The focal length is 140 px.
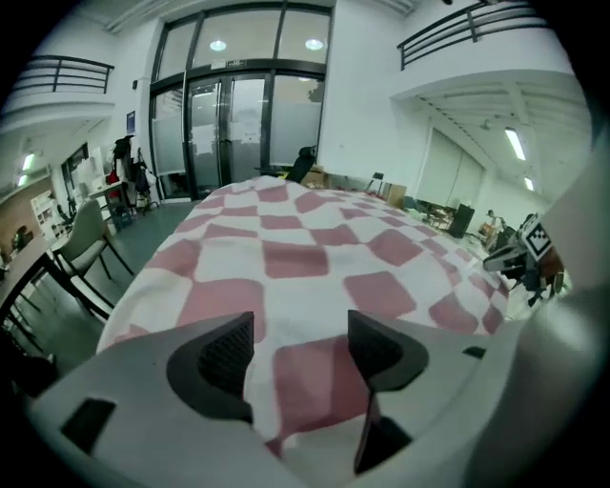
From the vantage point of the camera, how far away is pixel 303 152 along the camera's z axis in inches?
62.80

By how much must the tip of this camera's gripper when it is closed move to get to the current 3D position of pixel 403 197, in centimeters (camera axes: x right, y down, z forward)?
(213.9, -103.1, 256.5)

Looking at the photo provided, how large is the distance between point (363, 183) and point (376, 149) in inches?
31.57

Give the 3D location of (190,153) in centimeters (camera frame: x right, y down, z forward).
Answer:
(-215.7, -168.2, 201.9)

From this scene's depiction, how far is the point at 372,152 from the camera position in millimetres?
2243

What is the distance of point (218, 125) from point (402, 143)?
3437 mm

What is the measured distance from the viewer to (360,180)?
217.5cm

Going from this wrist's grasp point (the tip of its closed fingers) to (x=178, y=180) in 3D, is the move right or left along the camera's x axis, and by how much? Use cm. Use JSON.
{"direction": "left", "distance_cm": 260.9}

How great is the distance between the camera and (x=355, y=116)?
74.79 inches

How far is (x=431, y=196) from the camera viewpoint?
2.986 metres

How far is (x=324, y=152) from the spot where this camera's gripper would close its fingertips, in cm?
268.5

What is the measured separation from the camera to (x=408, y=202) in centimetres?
264.8

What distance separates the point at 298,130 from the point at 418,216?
282.9cm

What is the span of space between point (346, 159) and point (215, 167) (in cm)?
240.7

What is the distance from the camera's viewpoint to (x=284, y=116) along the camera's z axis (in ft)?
6.583

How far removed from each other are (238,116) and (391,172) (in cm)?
303.9

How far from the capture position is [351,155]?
2.260 meters

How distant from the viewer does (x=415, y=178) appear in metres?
2.559

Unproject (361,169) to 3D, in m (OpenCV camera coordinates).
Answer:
(1.060, -1.369, 2.388)

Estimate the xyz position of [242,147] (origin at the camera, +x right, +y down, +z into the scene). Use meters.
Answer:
(-1.113, -1.723, 2.185)

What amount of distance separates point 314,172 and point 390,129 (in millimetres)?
1755
